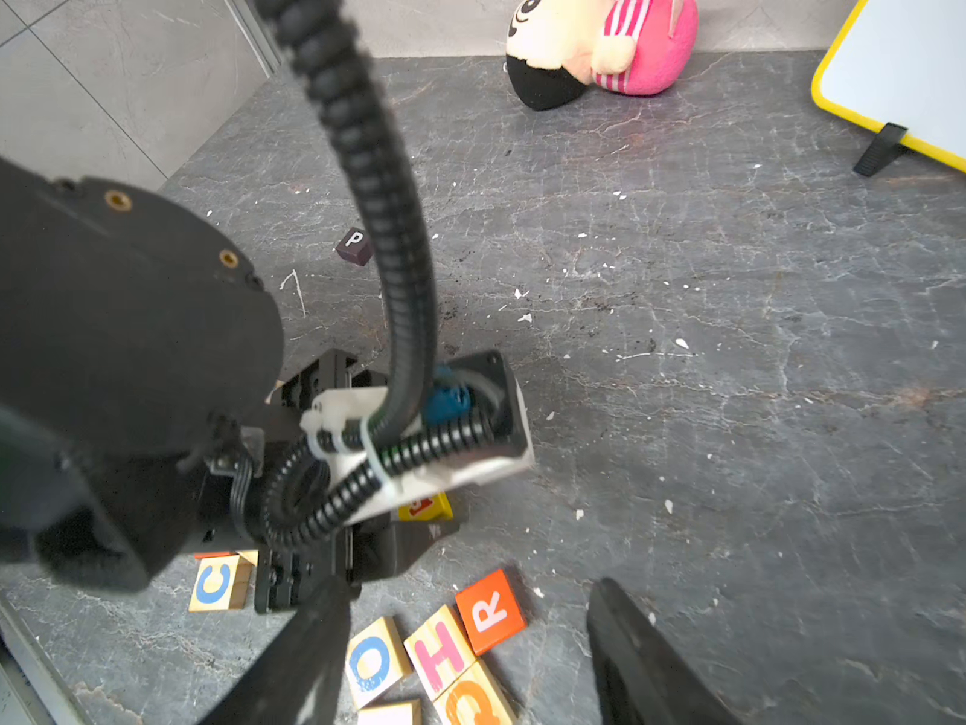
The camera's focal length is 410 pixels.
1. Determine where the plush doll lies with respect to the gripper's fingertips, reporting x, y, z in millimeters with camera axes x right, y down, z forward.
(127, -322, 275)
